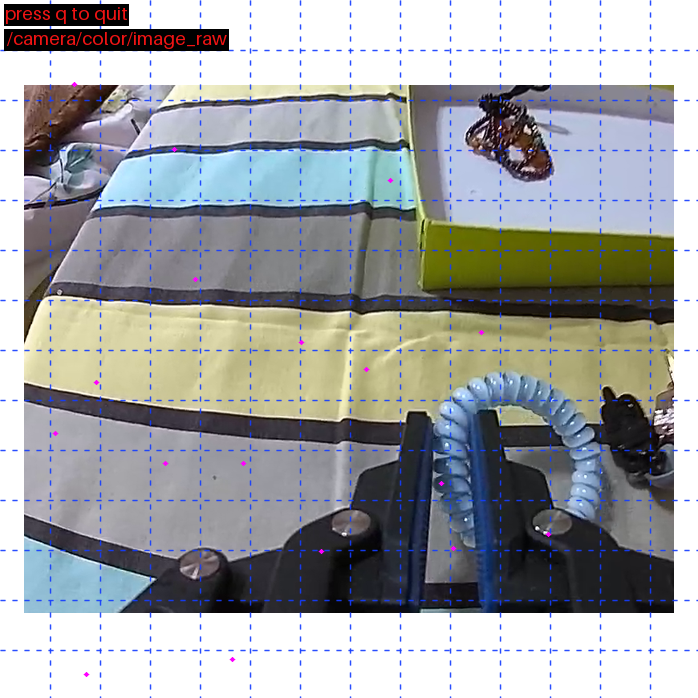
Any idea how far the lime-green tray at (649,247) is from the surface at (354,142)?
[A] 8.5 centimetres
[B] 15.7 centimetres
B
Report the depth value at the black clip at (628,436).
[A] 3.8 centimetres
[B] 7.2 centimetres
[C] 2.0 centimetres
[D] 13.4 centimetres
D
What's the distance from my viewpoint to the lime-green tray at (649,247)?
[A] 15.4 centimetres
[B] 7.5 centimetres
A
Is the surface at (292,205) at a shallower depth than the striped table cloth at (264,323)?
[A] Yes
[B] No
B
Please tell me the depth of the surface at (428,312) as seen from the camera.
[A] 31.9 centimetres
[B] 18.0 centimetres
B
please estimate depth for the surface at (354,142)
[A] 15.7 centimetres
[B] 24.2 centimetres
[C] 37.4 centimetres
B
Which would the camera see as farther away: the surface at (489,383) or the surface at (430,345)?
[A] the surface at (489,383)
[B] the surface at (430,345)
B
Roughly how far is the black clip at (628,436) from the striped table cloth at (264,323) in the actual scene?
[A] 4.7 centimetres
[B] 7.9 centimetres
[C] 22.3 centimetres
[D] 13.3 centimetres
D
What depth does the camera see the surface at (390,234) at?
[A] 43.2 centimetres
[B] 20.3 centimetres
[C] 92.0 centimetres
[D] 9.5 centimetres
B
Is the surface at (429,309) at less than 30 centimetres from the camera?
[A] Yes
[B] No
A
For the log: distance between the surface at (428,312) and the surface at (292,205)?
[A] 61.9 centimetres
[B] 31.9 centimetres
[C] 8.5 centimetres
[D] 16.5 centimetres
C
